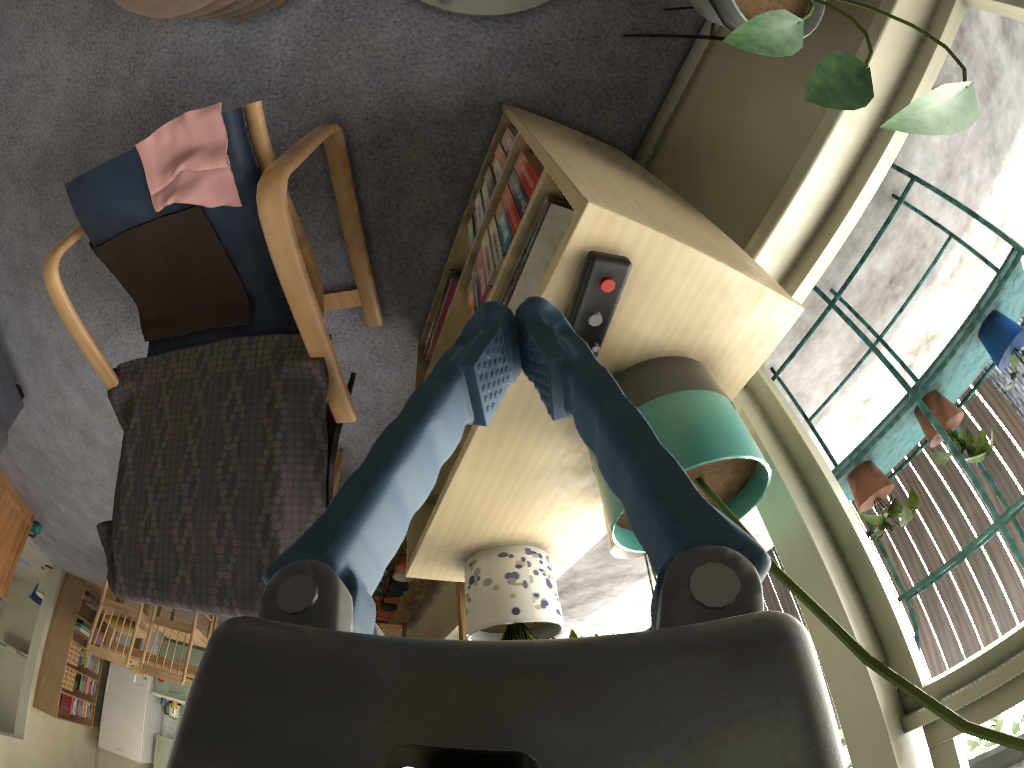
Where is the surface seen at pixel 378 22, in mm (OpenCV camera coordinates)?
(-314, -851, 772)

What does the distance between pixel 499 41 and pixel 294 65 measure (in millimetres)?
507

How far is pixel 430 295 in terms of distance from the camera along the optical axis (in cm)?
132.0

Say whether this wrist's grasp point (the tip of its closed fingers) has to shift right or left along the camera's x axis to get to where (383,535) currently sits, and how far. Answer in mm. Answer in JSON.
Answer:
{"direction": "left", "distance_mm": 34}

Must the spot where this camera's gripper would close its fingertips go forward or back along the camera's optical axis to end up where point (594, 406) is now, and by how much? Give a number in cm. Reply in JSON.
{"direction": "back", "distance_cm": 5.9}

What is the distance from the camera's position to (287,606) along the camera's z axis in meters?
0.069

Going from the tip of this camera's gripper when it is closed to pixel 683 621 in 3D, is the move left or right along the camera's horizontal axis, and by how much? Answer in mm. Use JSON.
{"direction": "right", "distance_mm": 25}

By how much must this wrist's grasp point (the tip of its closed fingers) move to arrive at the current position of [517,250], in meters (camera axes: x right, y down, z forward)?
(0.005, -0.166, 0.425)

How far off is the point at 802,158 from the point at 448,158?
0.838 meters

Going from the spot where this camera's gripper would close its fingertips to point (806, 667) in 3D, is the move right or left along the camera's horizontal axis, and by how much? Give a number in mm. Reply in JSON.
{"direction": "right", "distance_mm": 36}

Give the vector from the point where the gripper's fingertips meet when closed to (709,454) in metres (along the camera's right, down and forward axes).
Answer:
(0.185, 0.087, 0.216)

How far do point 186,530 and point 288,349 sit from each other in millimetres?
447

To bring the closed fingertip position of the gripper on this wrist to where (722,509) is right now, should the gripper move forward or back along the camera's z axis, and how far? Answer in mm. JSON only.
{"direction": "forward", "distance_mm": 232}

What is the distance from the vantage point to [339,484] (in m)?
1.914

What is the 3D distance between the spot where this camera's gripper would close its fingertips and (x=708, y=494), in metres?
0.357

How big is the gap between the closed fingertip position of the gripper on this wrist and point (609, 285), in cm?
25.7

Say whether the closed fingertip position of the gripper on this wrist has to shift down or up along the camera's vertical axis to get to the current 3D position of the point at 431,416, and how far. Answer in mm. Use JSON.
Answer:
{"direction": "down", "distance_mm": 29}

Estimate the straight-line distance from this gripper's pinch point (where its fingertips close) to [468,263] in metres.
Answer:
0.774

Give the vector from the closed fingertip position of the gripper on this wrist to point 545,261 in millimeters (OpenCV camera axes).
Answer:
(43, -147, 412)

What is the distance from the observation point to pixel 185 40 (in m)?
0.670
